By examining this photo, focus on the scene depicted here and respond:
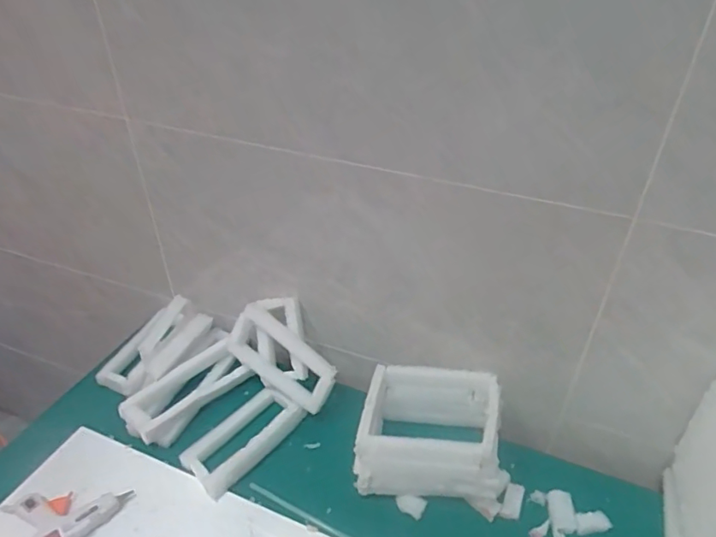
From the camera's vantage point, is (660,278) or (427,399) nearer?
(660,278)

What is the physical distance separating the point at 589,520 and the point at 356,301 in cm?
52.2

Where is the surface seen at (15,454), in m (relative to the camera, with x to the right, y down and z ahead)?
(-0.565, 0.308, 0.908)

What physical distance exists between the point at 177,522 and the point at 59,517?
16.9 centimetres

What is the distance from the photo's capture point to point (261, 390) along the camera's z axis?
3.250 feet

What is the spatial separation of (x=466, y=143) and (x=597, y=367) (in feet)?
1.36

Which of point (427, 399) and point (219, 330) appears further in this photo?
point (219, 330)

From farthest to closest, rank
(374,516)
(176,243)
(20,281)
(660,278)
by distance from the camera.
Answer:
1. (20,281)
2. (176,243)
3. (374,516)
4. (660,278)

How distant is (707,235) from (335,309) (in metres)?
0.62

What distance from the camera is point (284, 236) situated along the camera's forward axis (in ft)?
3.20

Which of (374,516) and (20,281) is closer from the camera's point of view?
(374,516)

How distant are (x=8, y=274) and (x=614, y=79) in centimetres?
149.4

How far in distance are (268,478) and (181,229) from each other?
48.0 cm

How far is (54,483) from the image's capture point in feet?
2.78

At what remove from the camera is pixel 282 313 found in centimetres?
100.5

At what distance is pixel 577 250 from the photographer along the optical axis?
74.3 cm

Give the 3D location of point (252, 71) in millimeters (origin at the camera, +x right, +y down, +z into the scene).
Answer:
(-164, -308, 843)

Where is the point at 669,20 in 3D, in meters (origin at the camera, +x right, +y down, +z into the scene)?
(0.325, -0.259, 0.544)

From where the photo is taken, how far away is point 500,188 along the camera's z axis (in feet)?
2.44

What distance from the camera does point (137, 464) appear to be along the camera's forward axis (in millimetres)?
883

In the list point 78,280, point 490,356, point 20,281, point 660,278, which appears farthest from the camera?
point 20,281

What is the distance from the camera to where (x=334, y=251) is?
0.96 m

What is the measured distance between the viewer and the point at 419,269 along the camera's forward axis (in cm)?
91.9
